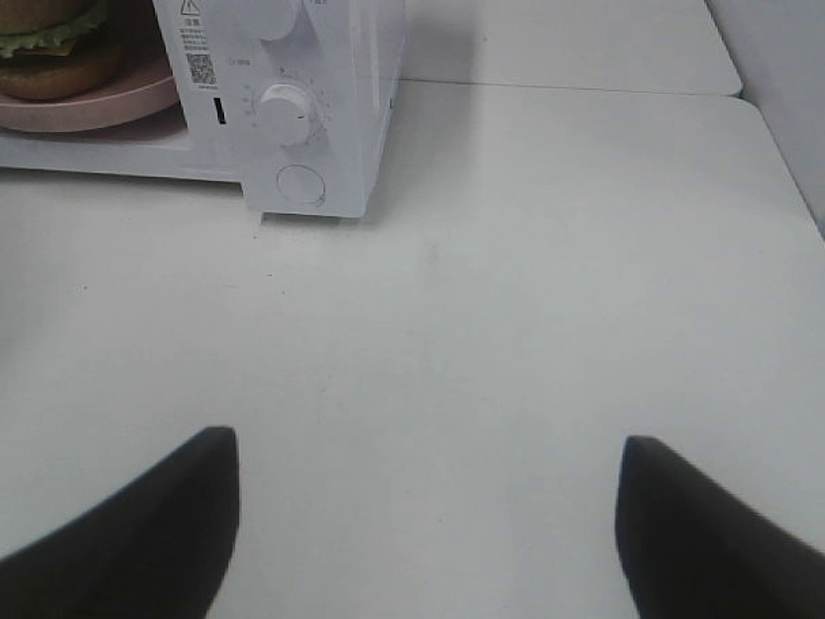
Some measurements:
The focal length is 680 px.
(1) gripper needs to close in on the microwave at (267, 95) — up or down in the frame?
Solution: up
(2) From the small round button at (301, 184), in which camera directions and by how much does the microwave at (267, 95) lie? Left/right, up/down, forward/back please. Use mm. Count left and up and forward as positive.
Solution: (9, 46, -60)
